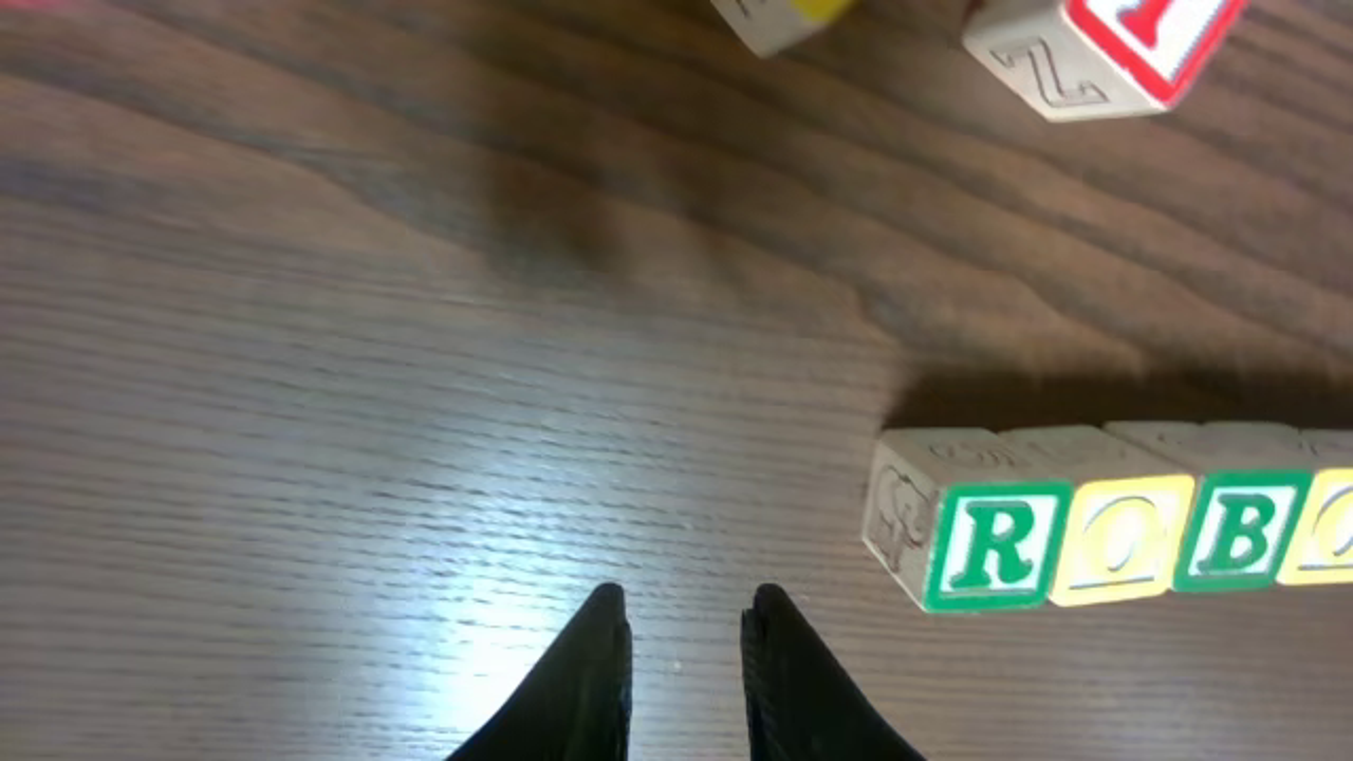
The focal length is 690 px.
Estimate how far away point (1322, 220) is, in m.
0.17
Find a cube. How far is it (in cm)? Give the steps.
Pixel: (965, 506)
Edges: (865, 521), (1064, 521)
Size in the image = 1064 - 865 = 199 px
Physical size ≈ 4.2 cm
Distance = focal length × physical size / size in the image = 690 × 4.2 / 199 = 14.6 cm
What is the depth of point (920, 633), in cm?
18.3
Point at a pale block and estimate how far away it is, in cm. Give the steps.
Pixel: (1134, 489)
Edges: (1095, 431), (1112, 601)
Size in the image = √((1112 - 1095)² + (601 - 431)²) = 171 px
Physical size ≈ 3.9 cm
Distance = focal length × physical size / size in the image = 690 × 3.9 / 171 = 15.7 cm
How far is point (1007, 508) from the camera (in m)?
0.14
